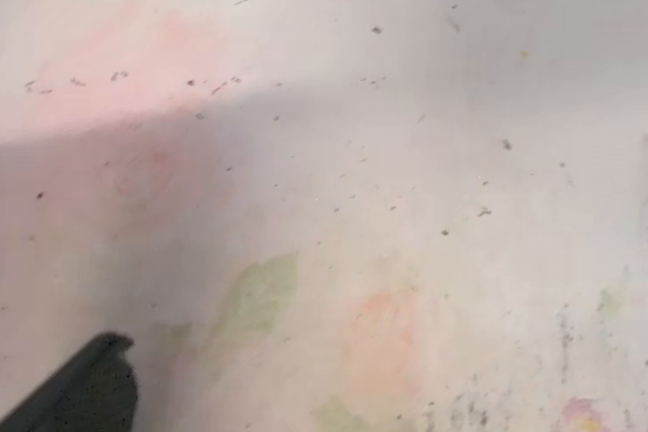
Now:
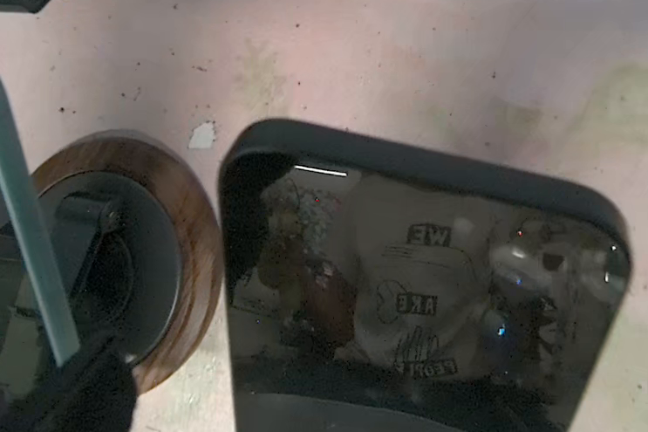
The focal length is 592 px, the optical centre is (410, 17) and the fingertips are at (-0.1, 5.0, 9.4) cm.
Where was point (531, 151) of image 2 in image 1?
[184, 361]
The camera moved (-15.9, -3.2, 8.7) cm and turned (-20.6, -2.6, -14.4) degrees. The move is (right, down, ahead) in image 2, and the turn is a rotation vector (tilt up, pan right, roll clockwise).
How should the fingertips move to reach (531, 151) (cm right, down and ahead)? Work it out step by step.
Match in image 1: (184, 361)
Lens distortion: small
Corrected for the turn = (184, 361) rotated by (20.6, 2.6, 14.4) degrees = (193, 63)
Parallax in x = 193 - 531 = -338 px
Pixels from centre = 193 - 410 = -217 px
Depth = (focal length * move right - pixels from centre * move ahead) / parallax = (592 * (-15.9) - (-217) * 8.7) / (-338) = (-9412.8 - (-1887.9)) / (-338) = -7524.9 / (-338) = 22.3 cm
Right of the camera: about 4.5 cm
Down from the camera: about 4.7 cm
Offset = (right, down, depth) - fingertips = (4.5, 4.7, 22.3) - (-0.1, 5.0, 9.4) = (4.6, -0.3, 12.9) cm
Between the fingers? no
